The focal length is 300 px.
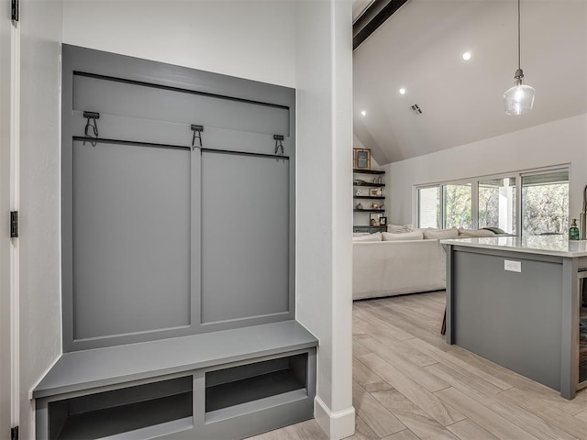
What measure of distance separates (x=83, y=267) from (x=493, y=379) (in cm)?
280

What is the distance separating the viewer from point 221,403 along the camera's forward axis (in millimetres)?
1685

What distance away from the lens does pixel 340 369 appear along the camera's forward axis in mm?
1607

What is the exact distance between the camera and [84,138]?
1.64m

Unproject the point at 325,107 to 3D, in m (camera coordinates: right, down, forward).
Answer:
(0.18, -0.62, 1.67)

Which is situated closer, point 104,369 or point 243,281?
point 104,369

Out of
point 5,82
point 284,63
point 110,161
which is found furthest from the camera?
point 284,63

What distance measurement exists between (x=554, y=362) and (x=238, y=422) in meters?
2.10

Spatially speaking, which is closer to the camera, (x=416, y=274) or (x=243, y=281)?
(x=243, y=281)

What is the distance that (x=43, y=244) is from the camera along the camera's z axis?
1383 millimetres

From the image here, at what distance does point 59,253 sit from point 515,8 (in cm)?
536

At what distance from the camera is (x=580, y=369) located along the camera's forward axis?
2061 millimetres

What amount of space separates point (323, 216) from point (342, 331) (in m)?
0.63

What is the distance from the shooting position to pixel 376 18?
374cm

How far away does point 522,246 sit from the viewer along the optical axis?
2266 millimetres

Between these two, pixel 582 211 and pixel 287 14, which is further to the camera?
pixel 582 211

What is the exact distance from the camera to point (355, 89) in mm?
6652

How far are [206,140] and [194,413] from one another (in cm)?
150

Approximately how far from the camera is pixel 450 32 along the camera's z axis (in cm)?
441

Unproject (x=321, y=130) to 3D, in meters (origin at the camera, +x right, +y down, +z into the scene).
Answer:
(0.16, -0.51, 1.71)

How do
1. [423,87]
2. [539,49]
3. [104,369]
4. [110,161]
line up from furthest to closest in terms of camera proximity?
[423,87]
[539,49]
[110,161]
[104,369]

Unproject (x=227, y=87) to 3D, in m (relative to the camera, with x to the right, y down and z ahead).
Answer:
(-0.42, -0.84, 1.91)

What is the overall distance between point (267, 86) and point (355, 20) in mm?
2692
